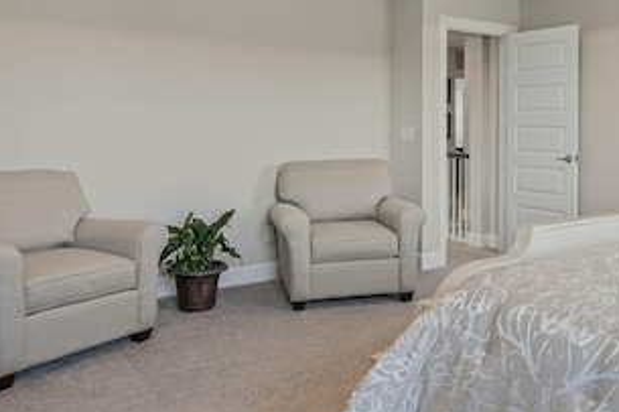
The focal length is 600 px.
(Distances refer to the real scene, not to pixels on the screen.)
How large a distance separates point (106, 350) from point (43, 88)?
1674 millimetres

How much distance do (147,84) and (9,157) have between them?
922 millimetres

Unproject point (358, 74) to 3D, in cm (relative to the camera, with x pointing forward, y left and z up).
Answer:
(500, -43, 112)

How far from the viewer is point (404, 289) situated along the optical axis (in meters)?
4.12

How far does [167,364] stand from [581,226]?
217 centimetres

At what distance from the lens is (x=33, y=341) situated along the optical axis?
3.03 metres

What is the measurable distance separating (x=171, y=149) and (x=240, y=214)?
692mm

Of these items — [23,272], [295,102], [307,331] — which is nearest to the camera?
[23,272]

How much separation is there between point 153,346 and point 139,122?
5.08 ft

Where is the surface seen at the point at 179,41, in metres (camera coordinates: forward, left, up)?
(4.31, 0.87, 1.16)

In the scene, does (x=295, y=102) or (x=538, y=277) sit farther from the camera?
(x=295, y=102)

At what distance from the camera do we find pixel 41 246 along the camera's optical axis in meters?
3.61

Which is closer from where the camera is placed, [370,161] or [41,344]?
[41,344]

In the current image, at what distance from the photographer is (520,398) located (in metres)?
1.18

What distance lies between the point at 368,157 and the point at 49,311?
278 centimetres

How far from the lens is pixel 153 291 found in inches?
137

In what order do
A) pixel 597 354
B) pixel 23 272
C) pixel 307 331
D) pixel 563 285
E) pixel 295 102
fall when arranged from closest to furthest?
pixel 597 354 < pixel 563 285 < pixel 23 272 < pixel 307 331 < pixel 295 102

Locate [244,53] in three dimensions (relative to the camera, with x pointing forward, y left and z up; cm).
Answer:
(453, 46, 114)

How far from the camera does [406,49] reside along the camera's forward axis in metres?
4.91

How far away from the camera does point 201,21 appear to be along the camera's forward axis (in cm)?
437

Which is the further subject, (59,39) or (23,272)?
(59,39)

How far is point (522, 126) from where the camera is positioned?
5.18 m

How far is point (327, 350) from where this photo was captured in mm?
3278
